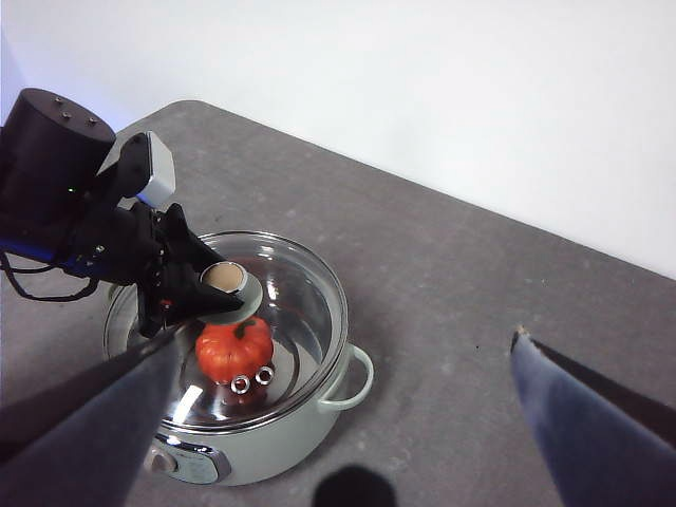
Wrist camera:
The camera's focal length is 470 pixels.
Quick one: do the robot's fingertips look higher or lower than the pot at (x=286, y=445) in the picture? Higher
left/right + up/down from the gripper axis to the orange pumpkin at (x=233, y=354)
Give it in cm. Left 11.4 centimeters, down 20.2 centimeters
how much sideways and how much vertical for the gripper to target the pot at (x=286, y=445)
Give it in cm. Left 5.5 centimeters, down 25.9 centimeters
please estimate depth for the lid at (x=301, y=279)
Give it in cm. About 54.6 centimeters
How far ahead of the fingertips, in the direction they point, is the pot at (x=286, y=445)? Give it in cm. About 23.6 centimeters
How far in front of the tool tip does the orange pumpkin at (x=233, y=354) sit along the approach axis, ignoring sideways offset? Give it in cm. About 30.2 centimeters
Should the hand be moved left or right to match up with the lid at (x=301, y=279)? Left
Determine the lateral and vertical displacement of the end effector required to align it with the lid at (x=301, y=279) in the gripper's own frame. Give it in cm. Left 5.1 centimeters, down 15.5 centimeters
